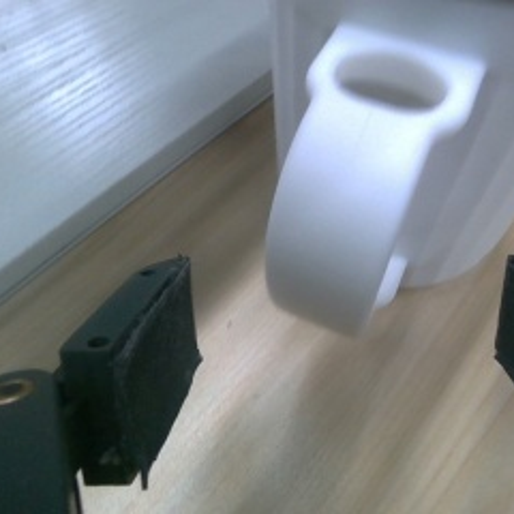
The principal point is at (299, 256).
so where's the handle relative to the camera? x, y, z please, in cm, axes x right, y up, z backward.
(1.6, 3.0, -8.3)
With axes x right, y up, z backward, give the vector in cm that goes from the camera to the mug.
(2.5, 2.8, -7.5)
